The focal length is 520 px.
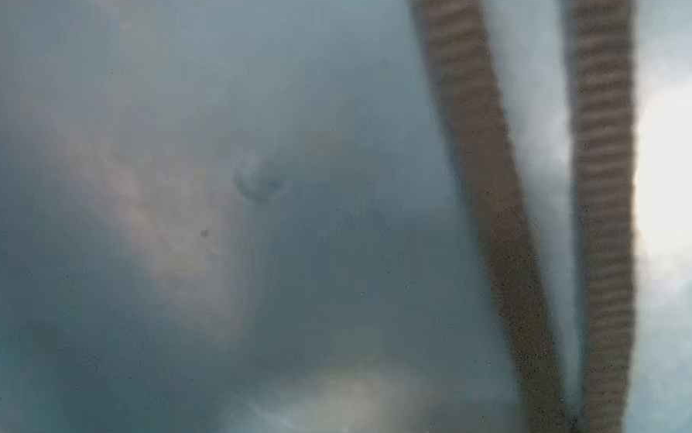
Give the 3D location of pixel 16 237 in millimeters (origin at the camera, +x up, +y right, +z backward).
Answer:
(-3, -45, -76)

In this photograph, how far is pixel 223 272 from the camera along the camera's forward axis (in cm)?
7.6

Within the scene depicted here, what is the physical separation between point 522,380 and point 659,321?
2.1 cm

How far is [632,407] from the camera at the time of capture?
0.08 metres

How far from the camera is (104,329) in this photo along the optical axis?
0.08 metres

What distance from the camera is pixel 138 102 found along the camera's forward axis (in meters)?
0.07

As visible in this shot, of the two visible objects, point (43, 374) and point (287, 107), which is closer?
point (287, 107)

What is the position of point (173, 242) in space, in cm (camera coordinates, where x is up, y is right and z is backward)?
(-0.4, -2.3, -7.4)

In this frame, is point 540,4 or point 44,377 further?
point 44,377

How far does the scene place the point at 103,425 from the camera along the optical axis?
89 mm

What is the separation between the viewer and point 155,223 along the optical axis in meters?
0.07

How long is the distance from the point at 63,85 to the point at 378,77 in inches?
1.49

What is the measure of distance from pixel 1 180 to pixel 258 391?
0.04 m

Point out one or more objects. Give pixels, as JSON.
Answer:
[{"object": "grey ribbed strap", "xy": [600, 139]}]

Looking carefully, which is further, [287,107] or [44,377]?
[44,377]

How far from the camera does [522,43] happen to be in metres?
0.06

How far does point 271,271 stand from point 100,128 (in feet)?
0.09

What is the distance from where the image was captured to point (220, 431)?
0.09 m
